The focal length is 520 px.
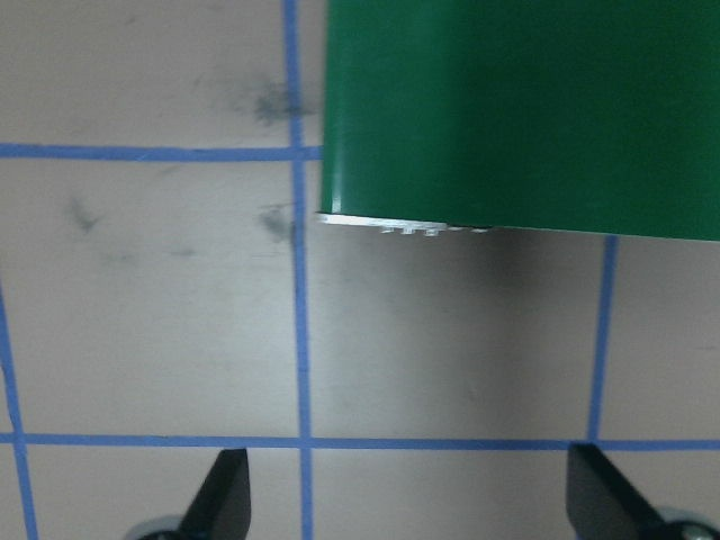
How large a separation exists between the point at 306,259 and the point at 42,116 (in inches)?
8.82

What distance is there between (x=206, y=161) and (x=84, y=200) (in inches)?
3.94

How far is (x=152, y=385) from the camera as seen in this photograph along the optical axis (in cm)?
43.2

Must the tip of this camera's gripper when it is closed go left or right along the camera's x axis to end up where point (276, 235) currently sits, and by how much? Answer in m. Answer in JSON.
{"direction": "left", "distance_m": 0.081}

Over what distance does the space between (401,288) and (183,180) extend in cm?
18.8

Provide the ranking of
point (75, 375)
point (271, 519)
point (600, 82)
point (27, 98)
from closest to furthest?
point (600, 82)
point (27, 98)
point (75, 375)
point (271, 519)

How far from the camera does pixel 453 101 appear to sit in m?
0.324

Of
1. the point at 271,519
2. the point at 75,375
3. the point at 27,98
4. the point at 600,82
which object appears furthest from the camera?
the point at 271,519

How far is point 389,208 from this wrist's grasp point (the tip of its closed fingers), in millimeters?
197

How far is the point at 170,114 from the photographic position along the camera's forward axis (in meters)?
0.389

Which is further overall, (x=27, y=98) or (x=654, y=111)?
(x=27, y=98)

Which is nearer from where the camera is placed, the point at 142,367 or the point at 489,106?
the point at 489,106

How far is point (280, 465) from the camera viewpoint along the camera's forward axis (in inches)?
17.59

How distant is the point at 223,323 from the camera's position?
421 mm

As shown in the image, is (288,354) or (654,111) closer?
(654,111)

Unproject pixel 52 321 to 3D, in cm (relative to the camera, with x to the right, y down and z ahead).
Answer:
(-25.3, 4.2, 42.0)

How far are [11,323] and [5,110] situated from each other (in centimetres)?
16.7

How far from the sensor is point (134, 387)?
1.417ft

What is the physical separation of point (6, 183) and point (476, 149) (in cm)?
35.3

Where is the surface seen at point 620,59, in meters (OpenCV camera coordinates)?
(0.158, -0.130, 0.320)

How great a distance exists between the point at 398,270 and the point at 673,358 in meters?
0.239

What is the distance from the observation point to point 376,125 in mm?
326

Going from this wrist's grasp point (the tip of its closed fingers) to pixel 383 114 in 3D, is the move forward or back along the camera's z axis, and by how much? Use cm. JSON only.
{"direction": "forward", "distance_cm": 16.4}

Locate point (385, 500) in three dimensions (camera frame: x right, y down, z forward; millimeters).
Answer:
(18, 202, 454)

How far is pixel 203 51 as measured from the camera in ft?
1.246

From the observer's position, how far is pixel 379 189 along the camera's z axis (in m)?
0.331

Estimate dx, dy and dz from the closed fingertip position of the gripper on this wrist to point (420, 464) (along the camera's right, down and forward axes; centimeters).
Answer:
(3.6, 10.9, 28.7)
